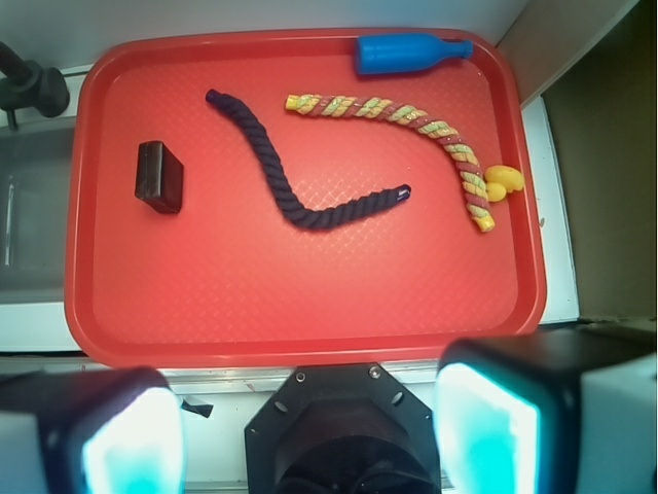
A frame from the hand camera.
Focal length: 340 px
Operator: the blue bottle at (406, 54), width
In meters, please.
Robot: 0.033 meters
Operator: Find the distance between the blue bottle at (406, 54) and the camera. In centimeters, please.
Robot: 30.1 centimeters
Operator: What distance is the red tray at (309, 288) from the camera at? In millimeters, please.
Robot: 302 millimeters
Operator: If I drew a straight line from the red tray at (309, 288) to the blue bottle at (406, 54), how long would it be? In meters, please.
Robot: 0.231 meters
